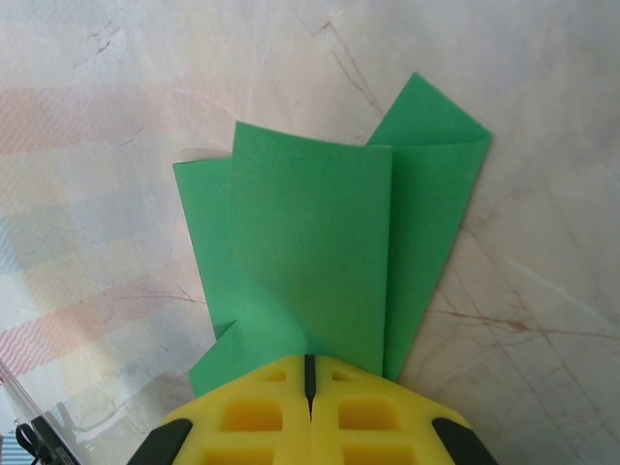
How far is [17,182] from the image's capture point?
0.684 feet

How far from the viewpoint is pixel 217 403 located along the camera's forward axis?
0.225 feet

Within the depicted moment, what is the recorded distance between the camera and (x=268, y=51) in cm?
7.3

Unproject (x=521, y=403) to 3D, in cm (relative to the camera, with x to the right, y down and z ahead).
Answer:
(3.6, 2.8, 6.3)

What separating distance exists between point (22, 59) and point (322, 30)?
148 millimetres

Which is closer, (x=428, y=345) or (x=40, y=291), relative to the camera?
(x=428, y=345)

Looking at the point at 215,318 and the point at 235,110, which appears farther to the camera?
the point at 215,318

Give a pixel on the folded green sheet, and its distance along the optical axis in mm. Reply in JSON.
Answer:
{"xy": [320, 242], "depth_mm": 75}

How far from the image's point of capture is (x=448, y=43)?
5.3 centimetres

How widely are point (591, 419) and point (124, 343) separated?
17.9 cm

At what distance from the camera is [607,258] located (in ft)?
0.162

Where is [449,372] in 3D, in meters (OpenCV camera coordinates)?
(0.027, 0.026, 0.070)

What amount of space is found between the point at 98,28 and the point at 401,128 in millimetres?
99

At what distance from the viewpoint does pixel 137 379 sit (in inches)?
7.22

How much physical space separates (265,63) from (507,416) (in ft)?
0.258

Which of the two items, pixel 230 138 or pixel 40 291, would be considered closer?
pixel 230 138

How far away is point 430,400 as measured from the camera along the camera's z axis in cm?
6.9

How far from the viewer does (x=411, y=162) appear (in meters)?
0.059
